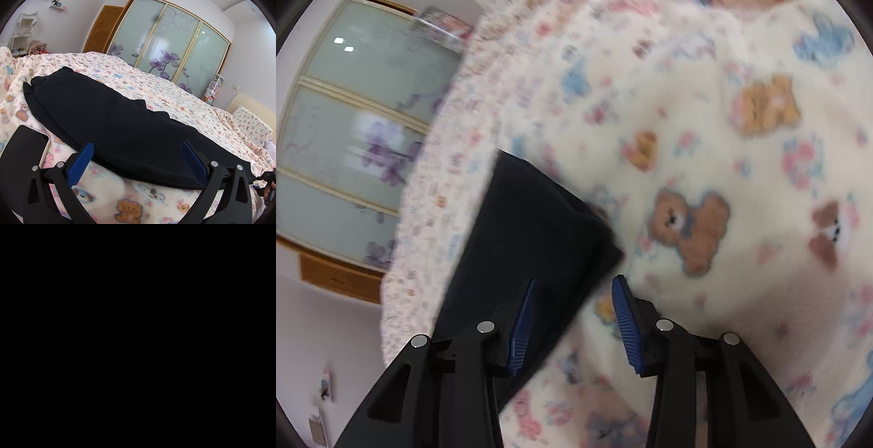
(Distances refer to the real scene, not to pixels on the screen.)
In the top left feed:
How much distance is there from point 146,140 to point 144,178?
0.239 feet

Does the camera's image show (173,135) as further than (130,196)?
Yes

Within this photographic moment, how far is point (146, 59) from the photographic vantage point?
1.99 meters

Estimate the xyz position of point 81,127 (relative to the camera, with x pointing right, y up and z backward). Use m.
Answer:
(-0.089, -0.023, -0.150)

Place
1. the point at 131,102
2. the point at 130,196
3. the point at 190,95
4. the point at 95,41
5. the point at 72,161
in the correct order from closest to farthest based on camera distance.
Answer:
1. the point at 72,161
2. the point at 130,196
3. the point at 131,102
4. the point at 190,95
5. the point at 95,41

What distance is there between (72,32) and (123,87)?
2.70 m

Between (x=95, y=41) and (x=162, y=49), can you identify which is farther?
(x=95, y=41)

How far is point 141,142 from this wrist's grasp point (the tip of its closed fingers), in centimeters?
5.4

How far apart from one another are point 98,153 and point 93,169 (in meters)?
0.02

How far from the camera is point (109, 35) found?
1808mm

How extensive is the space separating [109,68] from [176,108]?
49.3 cm

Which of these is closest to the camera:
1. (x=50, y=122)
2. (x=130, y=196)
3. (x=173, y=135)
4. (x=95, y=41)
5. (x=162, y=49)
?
(x=130, y=196)

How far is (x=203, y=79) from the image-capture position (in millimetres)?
1945

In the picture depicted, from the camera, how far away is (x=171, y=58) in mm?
1901

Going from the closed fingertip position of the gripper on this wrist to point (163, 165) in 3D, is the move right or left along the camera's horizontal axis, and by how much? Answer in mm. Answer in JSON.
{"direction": "right", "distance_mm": 43}

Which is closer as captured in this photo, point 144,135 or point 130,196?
point 130,196

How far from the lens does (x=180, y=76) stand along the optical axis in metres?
2.03

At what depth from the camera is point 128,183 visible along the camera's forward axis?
0.390 feet

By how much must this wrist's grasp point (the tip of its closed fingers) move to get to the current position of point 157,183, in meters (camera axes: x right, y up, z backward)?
(0.029, -0.072, -0.004)

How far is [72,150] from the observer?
0.393 ft

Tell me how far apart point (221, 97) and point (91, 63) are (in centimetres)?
217.9

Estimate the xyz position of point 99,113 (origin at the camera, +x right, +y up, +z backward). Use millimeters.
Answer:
(-73, -1, -195)

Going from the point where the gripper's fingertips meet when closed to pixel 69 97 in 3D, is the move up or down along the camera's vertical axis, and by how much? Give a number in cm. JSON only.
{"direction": "up", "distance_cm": 6.8}

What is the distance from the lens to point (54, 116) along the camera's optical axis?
0.14 meters

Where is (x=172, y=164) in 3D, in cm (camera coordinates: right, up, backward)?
(6.2, -9.2, -16.7)

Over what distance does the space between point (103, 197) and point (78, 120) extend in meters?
0.13

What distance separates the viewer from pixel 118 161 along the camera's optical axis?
132 mm
